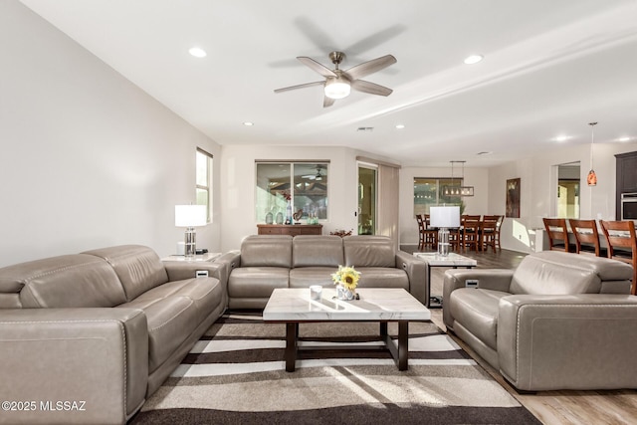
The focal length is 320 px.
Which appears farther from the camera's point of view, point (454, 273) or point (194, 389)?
point (454, 273)

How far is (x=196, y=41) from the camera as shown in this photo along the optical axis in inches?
102

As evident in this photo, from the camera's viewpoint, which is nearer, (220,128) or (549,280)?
(549,280)

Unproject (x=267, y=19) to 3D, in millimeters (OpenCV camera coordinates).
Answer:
(-368, -1388, 2312)

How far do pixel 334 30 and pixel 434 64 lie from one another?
1.14 metres

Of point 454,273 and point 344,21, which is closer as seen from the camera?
point 344,21

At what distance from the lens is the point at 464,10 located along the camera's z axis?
2188 mm

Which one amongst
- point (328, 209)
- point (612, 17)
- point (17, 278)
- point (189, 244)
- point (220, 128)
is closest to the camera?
point (17, 278)

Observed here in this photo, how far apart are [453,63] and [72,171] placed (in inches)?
137

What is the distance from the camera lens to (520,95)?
3.75 metres

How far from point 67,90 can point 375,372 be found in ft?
10.4

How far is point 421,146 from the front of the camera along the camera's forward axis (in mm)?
6973

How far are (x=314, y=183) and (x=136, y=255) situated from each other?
441 centimetres

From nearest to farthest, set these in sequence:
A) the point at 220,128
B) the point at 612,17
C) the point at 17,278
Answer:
the point at 17,278 < the point at 612,17 < the point at 220,128

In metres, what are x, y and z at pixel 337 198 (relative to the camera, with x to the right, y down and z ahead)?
(0.41, -0.29, 6.77)

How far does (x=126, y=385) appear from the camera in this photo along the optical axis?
1589mm

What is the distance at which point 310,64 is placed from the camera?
2.49 meters

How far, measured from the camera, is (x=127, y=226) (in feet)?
11.2

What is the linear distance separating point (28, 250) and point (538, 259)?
3.92 meters

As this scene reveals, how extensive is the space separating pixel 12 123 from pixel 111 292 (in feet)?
4.17

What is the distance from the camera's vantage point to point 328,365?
229 centimetres

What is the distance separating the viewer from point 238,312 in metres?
3.53

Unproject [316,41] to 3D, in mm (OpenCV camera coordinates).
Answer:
(-20, -1390, 2613)
